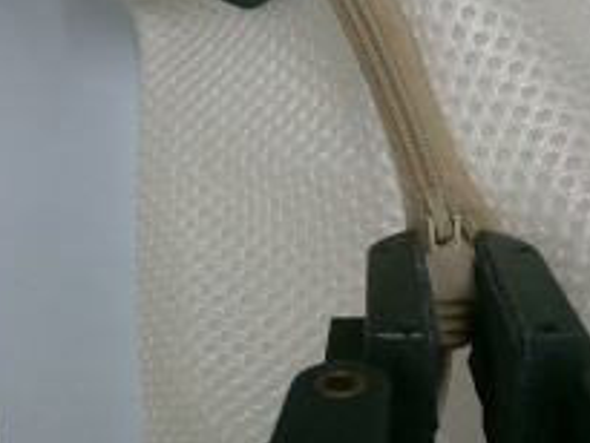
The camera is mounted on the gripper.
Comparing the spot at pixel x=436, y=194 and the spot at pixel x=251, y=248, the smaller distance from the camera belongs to the spot at pixel x=436, y=194.
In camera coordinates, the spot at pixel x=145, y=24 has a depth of 18.5 centimeters.
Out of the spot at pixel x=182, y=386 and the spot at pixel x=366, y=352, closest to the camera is the spot at pixel x=366, y=352.
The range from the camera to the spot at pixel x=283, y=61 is 15.0 centimeters.
